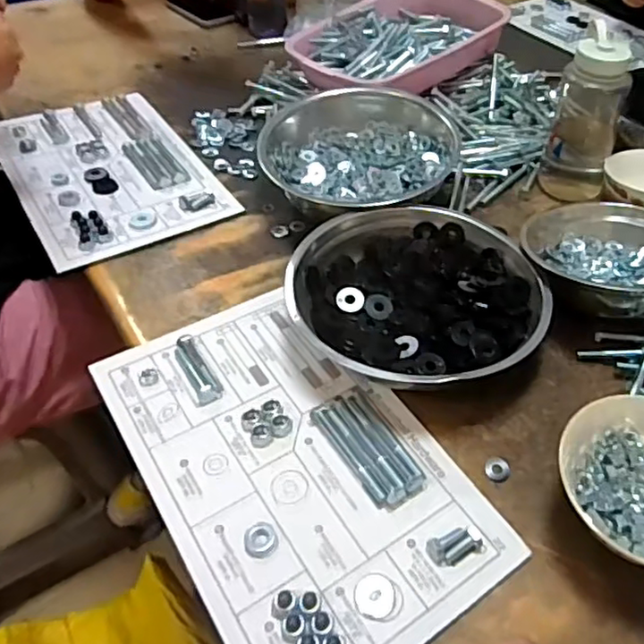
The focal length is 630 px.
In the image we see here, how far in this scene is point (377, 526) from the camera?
1.701ft

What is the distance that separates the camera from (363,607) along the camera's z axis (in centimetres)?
47.7

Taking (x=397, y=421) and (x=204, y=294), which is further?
(x=204, y=294)

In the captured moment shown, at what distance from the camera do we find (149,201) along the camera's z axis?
86.1 cm

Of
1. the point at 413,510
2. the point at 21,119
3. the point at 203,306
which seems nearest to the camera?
the point at 413,510

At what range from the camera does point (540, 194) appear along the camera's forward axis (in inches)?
33.89

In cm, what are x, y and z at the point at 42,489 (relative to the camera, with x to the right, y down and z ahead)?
(-56.3, 34.3, 142.0)

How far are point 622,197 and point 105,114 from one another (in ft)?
2.56

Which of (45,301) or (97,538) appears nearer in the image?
(45,301)

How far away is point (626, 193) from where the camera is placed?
742 mm

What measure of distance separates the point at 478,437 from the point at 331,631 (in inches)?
8.33

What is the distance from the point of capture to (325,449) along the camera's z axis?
57.0cm

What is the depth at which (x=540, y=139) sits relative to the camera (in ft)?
3.01

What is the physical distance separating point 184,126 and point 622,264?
680 millimetres

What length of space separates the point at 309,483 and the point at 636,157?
613 mm

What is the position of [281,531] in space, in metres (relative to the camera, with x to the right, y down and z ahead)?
(-0.029, 0.167, 0.522)

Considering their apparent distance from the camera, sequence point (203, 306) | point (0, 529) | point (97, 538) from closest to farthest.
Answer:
1. point (203, 306)
2. point (97, 538)
3. point (0, 529)

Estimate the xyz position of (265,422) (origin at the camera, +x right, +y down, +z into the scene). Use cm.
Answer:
(-4.8, 9.0, 58.8)

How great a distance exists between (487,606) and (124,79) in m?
1.06

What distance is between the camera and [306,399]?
614 millimetres

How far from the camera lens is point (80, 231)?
2.654ft

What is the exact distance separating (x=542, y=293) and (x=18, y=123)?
0.83m

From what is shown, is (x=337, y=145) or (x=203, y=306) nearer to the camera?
(x=203, y=306)
